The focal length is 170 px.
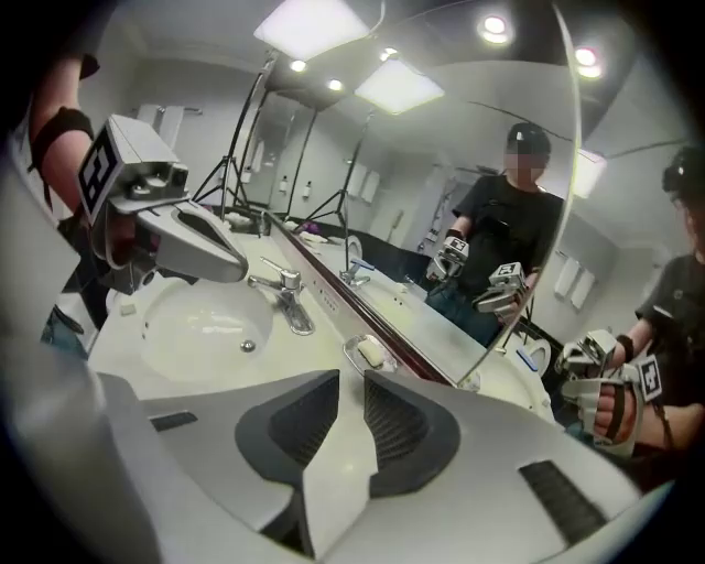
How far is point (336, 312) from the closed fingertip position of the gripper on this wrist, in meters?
0.36

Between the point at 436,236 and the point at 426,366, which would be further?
the point at 436,236

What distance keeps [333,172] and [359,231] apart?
0.83m

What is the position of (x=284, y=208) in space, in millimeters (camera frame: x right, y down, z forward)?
(-707, -771, 1509)

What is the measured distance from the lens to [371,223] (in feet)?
7.17

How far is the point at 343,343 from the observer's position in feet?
1.41

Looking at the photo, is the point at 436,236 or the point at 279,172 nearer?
the point at 279,172

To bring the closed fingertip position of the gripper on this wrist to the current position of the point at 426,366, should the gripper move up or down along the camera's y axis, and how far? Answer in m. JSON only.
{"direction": "down", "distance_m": 0.089}

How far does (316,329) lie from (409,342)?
254mm

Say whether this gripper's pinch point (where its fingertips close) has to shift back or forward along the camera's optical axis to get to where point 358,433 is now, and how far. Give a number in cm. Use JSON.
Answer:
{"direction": "forward", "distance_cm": 12.7}

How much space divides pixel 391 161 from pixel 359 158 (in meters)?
0.49

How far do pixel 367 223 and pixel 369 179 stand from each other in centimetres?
56.7

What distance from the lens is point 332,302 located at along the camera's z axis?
0.48 m

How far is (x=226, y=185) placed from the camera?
506mm

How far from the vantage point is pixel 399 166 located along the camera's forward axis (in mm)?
1812

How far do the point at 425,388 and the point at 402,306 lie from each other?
73.4 centimetres

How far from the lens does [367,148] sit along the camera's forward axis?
1583 millimetres

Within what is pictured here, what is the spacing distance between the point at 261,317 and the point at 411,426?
17.49 inches

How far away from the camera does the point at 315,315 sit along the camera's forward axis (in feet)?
1.61

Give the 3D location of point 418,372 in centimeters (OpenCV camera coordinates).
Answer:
(11.3, 15.8, 26.8)

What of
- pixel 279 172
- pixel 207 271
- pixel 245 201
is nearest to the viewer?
pixel 207 271

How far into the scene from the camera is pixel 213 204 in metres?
1.05

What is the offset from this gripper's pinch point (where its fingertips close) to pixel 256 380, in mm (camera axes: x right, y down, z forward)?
(-178, 126, 152)

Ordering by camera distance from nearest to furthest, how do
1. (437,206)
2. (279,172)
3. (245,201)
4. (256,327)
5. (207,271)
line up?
(207,271)
(256,327)
(245,201)
(279,172)
(437,206)

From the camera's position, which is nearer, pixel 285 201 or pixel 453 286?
pixel 453 286

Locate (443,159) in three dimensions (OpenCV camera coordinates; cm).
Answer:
(101.2, -144.7, 149.6)

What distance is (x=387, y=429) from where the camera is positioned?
0.08 meters
